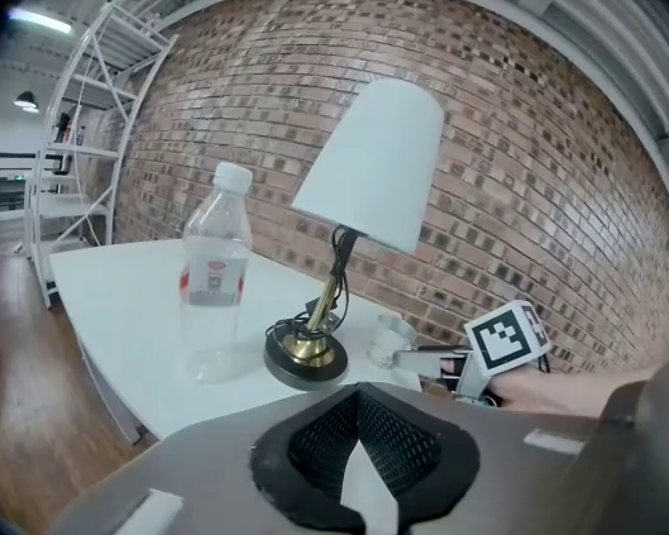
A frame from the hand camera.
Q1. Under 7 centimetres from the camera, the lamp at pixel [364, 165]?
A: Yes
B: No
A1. B

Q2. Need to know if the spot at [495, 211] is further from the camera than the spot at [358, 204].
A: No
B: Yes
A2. B

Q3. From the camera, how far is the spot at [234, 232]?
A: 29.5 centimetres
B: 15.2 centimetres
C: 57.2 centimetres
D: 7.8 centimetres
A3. B

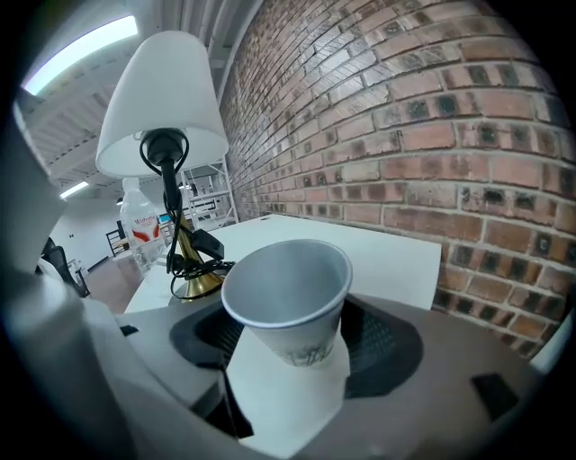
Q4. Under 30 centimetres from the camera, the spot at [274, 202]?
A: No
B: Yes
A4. A

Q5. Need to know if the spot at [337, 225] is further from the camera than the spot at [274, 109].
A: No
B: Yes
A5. A

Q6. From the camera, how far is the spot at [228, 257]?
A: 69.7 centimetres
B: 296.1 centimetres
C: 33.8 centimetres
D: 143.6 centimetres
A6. C

